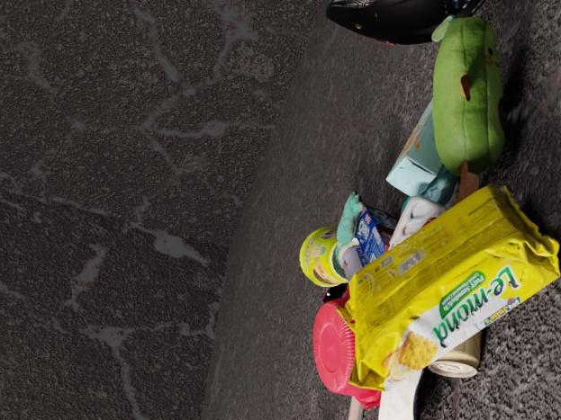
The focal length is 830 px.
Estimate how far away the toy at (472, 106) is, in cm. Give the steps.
Edge pixels: (462, 17), (472, 174)
Real size: about 19.2 cm
Size in pixels = sqrt((472 - 462)^2 + (174 - 17)^2) = 157 px
Depth = focal length * real size / size in pixels = 830 * 19.2 / 157 = 101.5 cm
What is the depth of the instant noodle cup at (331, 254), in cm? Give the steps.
Edge pixels: (299, 263), (362, 263)
Real size: about 11.4 cm
Size in pixels = 362 - 299 = 63 px
Depth = focal length * real size / size in pixels = 830 * 11.4 / 63 = 150.2 cm
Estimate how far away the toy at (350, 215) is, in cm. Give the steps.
Edge pixels: (358, 194), (341, 244)
Real size: about 8.7 cm
Size in pixels = sqrt((358 - 341)^2 + (244 - 194)^2) = 53 px
Depth = focal length * real size / size in pixels = 830 * 8.7 / 53 = 136.2 cm
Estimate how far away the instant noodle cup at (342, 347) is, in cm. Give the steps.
Edge pixels: (329, 288), (366, 409)
Real size: about 18.7 cm
Size in pixels = sqrt((366 - 329)^2 + (409 - 288)^2) = 127 px
Depth = focal length * real size / size in pixels = 830 * 18.7 / 127 = 122.2 cm
